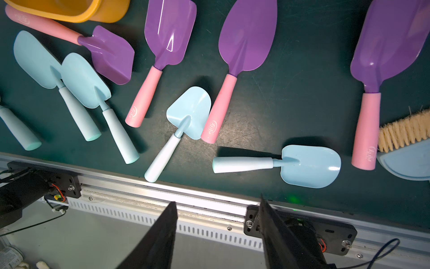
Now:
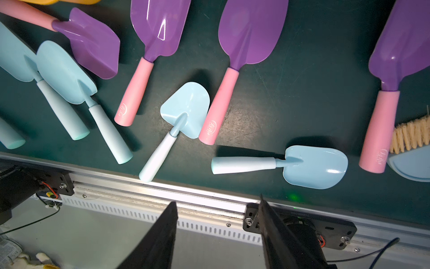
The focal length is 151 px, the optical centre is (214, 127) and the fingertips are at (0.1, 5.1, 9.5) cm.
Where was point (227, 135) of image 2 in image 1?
[227, 136]
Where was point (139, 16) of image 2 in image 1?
[151, 31]
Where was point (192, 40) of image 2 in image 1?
[196, 51]
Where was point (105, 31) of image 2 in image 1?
[122, 44]
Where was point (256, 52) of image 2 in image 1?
[252, 59]
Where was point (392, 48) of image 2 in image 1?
[369, 55]
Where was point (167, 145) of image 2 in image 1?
[171, 146]
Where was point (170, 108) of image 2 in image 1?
[176, 111]
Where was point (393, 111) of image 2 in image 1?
[377, 111]
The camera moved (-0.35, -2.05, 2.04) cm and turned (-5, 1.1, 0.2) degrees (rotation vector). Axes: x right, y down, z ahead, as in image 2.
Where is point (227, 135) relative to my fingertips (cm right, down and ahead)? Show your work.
Match in image 1: (227, 136)
Lens distortion: small
With the camera's turn undone = (227, 136) rotated by (5, -1.1, -0.2) degrees = (224, 123)
Disparity in y = 123 - 135 = -12 px
Pixels from centre = 123 - 127 = -4 px
Depth = (focal length · move down - pixels from centre · move ahead) / disparity = (151 · (-2.05) - (-4) · 2.04) / (-12) = (-309.55 - (-8.16)) / (-12) = -301.39 / (-12) = 25.1 cm
Right of the camera ≈ 2.0 cm
Down from the camera ≈ 1.2 cm
Offset = (right, down, depth) - fingertips = (2.0, 1.2, 25.1) - (0.1, 5.1, 9.5) = (1.9, -3.9, 15.6) cm
Between the fingers? no
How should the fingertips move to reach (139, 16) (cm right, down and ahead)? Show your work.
Match in image 1: (151, 31)
Lens distortion: small
With the camera's turn undone = (151, 31) rotated by (5, -1.1, -0.2) degrees = (143, 11)
Disparity in y = 11 - 16 = -5 px, too small to triangulate
Estimated depth ≈ 18.7 cm
Right of the camera ≈ -9.4 cm
Down from the camera ≈ -12.8 cm
Offset = (right, down, depth) - fingertips = (-9.4, -12.8, 18.7) - (0.1, 5.1, 9.5) = (-9.5, -17.9, 9.2) cm
Between the fingers? no
